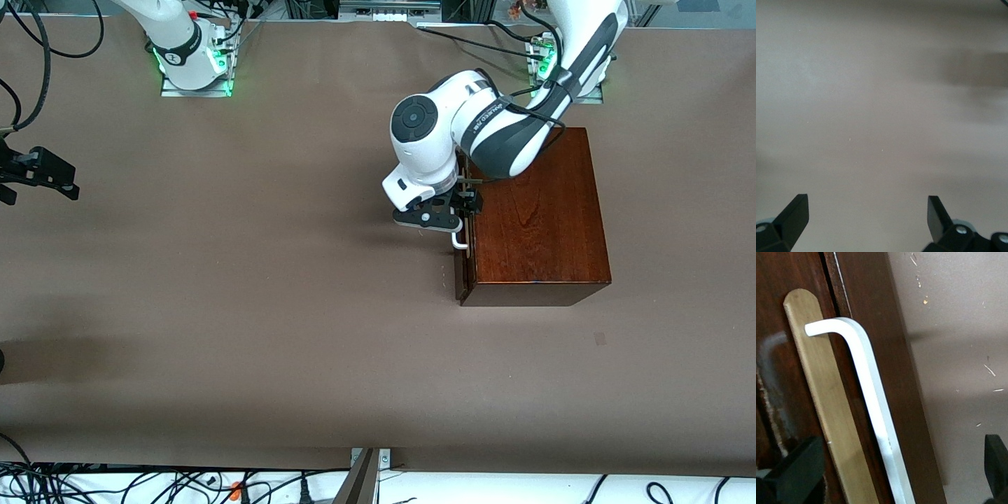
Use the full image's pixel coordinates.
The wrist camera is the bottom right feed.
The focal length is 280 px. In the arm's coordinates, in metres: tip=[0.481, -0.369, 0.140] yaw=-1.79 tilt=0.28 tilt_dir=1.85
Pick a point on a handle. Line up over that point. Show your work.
Handle: at (870, 391)
Spot straight below the gripper: (904, 441)
Gap right in the image ≈ -0.016 m
Gap up in the image ≈ 0.034 m
Image right, in the arm's axes = (cos(yaw), sin(yaw)) = (cos(-1.79), sin(-1.79)) = (-0.217, -0.976)
Image up, in the arm's axes = (-sin(yaw), cos(yaw)) = (0.976, -0.217)
Move = gap right * image right + gap up * image up = -0.016 * (-0.217, -0.976) + 0.034 * (0.976, -0.217) = (0.037, 0.008) m
Target = tip + move = (0.481, -0.369) + (0.037, 0.008) = (0.518, -0.361) m
Length of the move = sqrt(0.037^2 + 0.008^2) = 0.038 m
Already lined up (within 0.02 m)? 0.038 >= 0.02, so no
